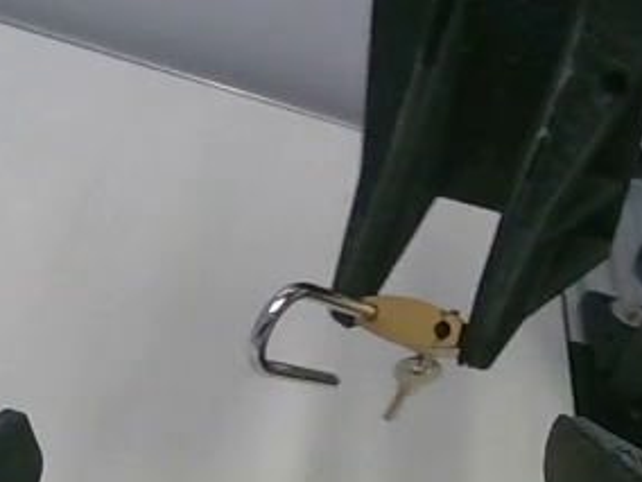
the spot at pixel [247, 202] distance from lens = 25.3 in
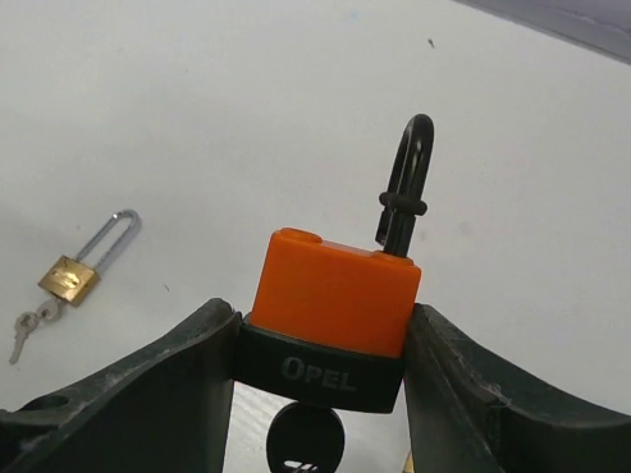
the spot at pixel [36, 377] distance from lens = 12.3 in
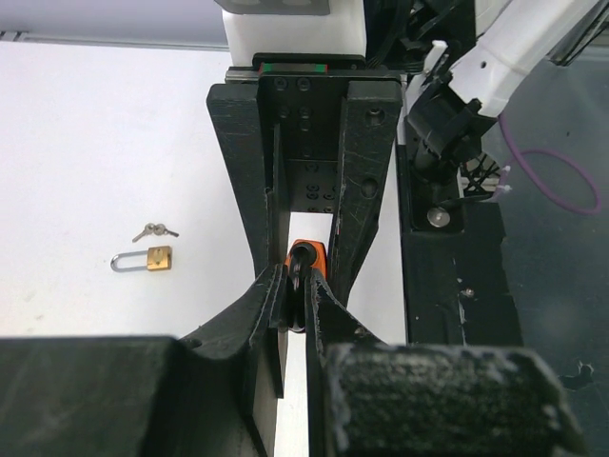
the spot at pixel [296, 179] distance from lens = 7.8 in
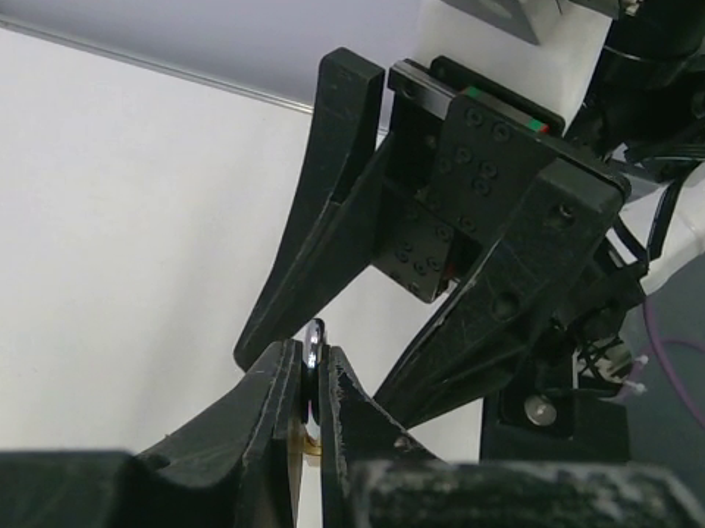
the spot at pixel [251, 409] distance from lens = 3.7 in
